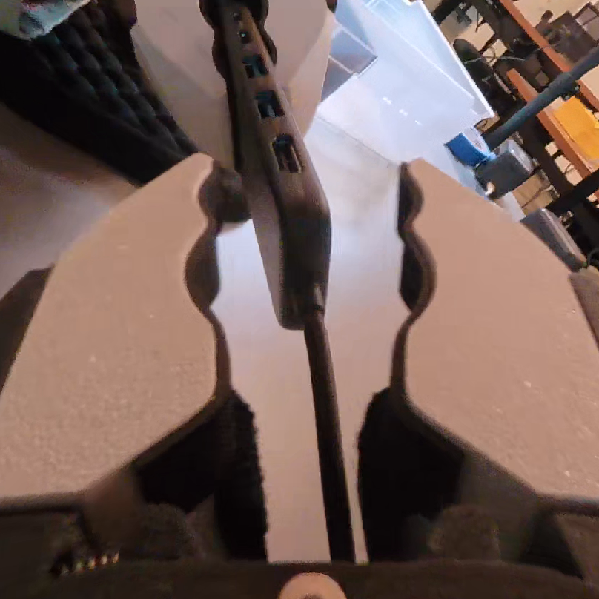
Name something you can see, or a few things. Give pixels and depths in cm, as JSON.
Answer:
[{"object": "white bin", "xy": [392, 67], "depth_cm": 46.3}]

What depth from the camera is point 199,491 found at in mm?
81

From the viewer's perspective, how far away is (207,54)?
177mm

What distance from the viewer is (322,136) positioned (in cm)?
49.1

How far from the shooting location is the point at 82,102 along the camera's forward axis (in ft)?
0.859

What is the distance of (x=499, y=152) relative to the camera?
0.785m

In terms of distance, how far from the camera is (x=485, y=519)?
0.212ft
